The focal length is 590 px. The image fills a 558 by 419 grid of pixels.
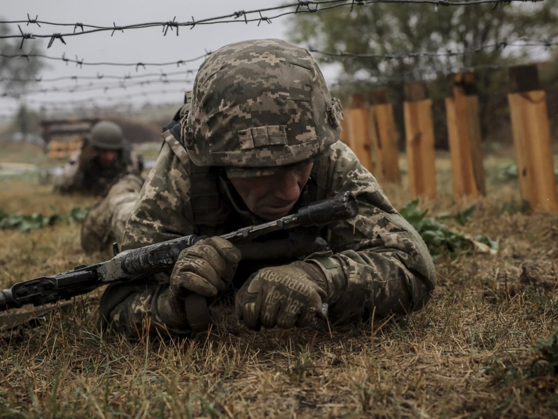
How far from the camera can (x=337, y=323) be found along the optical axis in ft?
8.60

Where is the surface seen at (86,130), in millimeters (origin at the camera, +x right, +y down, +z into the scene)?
(-8181, -3376, 24739)

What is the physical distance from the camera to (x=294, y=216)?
7.93 ft

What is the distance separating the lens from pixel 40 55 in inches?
138

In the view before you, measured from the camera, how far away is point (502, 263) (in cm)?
384

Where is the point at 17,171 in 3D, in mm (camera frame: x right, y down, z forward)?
(-10041, -1473, 22191)

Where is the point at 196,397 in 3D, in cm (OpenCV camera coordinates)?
(-28, 63, 196)

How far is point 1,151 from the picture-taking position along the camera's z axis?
37.5 metres

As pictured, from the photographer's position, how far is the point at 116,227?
456 cm

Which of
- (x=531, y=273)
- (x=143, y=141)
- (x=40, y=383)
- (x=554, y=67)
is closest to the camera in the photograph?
(x=40, y=383)

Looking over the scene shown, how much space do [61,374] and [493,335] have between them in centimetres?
175

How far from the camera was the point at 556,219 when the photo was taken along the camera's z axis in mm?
4749

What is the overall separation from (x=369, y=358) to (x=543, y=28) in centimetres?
1832

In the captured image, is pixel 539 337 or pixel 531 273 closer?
pixel 539 337

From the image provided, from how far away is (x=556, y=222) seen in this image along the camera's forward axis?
4.70m

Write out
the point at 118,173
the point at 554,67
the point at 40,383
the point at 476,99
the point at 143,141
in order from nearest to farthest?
the point at 40,383 < the point at 476,99 < the point at 118,173 < the point at 554,67 < the point at 143,141

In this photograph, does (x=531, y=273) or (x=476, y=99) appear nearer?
(x=531, y=273)

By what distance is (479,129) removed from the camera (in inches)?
243

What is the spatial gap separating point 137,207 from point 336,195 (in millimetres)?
1000

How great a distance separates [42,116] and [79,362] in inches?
1377

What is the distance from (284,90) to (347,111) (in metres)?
5.31

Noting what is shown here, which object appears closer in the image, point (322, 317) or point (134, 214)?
point (322, 317)

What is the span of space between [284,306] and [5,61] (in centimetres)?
5023
